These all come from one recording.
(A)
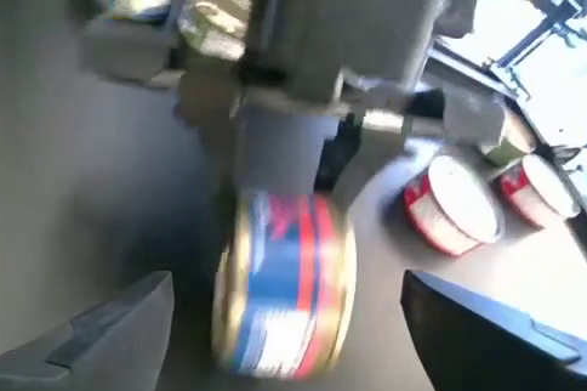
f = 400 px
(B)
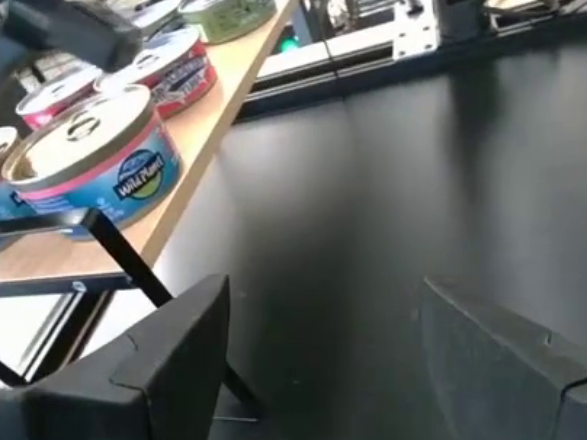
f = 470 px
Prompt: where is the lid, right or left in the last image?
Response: left

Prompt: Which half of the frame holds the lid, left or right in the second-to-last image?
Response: right

